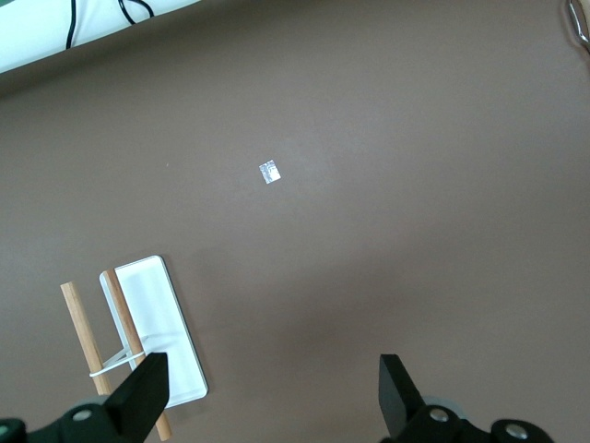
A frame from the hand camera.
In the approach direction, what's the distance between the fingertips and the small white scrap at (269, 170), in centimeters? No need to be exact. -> Around 41 centimeters to go.
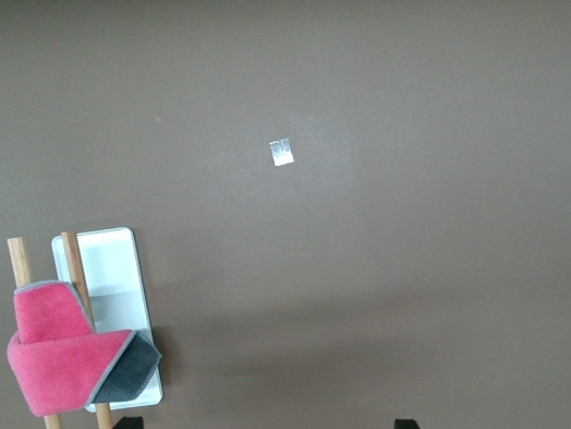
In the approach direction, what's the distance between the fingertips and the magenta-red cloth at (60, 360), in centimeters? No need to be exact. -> Around 27 centimeters to go.
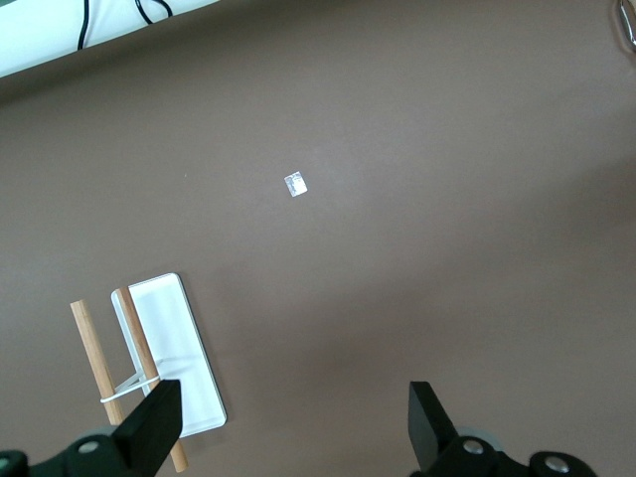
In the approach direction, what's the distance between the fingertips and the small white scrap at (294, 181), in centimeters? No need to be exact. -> Around 41 centimeters to go.
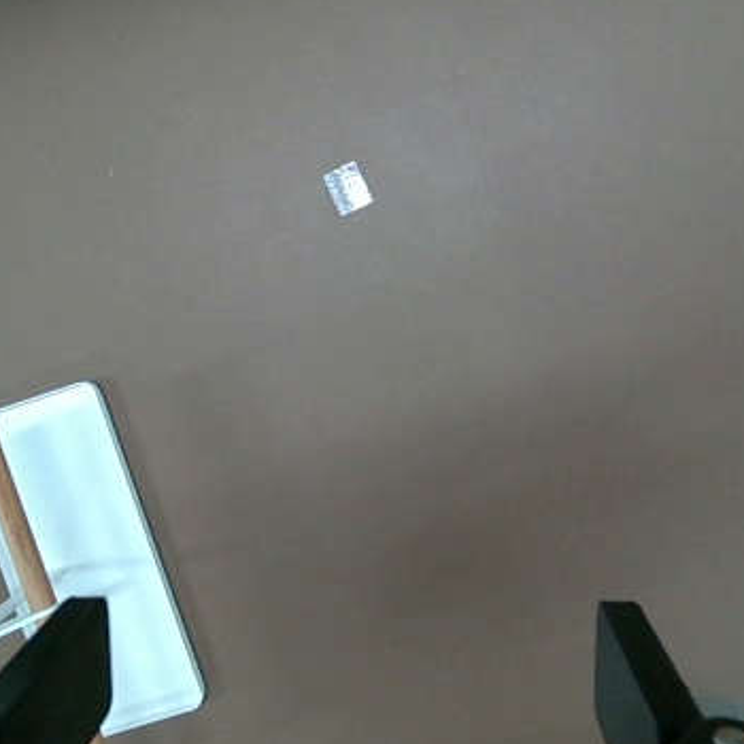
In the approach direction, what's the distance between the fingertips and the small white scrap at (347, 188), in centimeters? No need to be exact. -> Around 41 centimeters to go.
